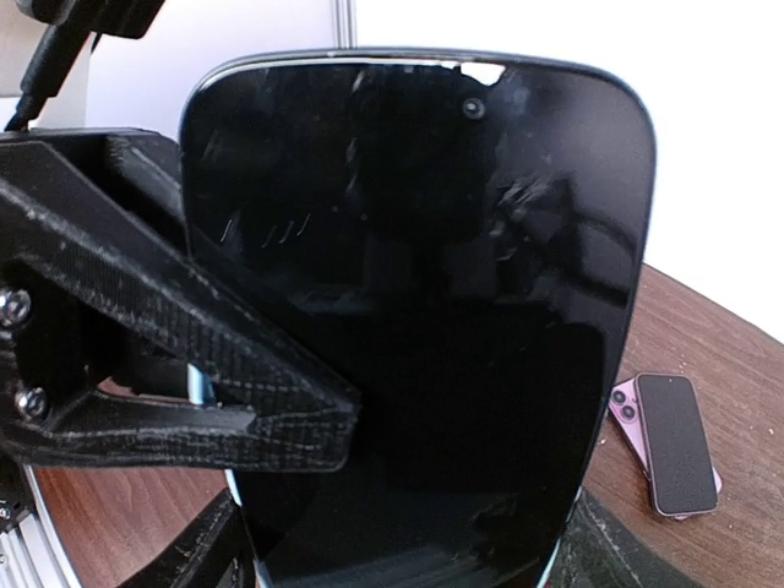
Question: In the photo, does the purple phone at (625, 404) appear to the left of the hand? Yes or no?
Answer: No

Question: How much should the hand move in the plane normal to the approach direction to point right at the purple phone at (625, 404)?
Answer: Right by 8.4 in; down by 5.9 in

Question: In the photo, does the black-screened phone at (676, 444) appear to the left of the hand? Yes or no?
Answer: No

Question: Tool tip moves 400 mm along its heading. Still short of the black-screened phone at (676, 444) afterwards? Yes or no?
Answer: No

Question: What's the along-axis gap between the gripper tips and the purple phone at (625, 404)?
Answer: 8.3 in

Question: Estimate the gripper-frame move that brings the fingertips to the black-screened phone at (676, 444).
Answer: Right by 9.9 in; down by 6.3 in; forward by 6.3 in

